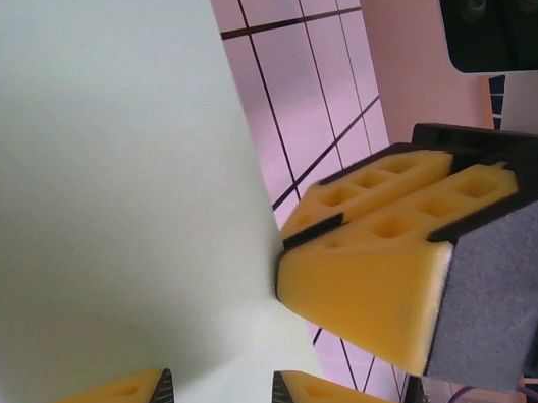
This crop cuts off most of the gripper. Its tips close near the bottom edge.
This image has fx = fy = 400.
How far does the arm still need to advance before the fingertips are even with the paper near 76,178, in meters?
0.005
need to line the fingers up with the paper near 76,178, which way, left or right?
left
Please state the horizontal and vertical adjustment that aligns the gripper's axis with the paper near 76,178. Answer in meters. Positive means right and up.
(-0.028, 0.049)
